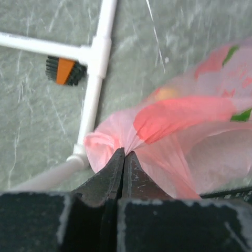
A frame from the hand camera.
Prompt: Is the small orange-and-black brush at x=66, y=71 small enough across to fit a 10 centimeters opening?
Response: yes

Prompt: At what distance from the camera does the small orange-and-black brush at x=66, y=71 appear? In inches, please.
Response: 16 inches

